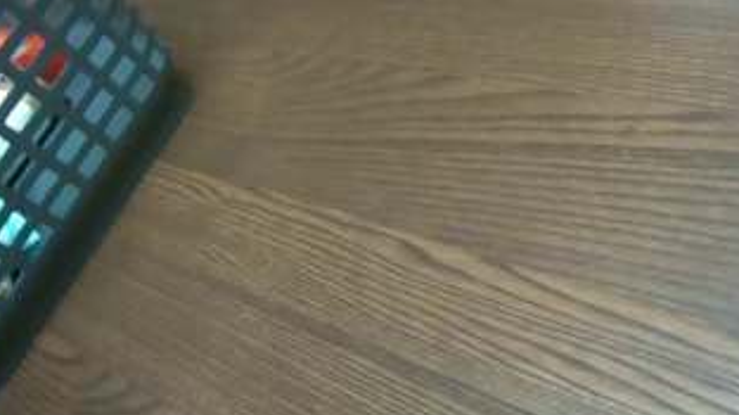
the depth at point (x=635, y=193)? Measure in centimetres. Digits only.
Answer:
41.7
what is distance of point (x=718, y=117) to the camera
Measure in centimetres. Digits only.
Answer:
41.4
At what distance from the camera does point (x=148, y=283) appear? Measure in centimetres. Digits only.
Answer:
58.7
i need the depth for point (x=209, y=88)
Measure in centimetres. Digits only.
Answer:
67.3
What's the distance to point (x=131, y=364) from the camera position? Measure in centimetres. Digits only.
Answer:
55.3
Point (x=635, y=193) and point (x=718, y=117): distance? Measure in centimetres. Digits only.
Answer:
6.2
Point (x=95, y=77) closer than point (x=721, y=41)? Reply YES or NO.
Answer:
NO
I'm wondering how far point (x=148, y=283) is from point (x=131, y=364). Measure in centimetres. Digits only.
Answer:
6.4
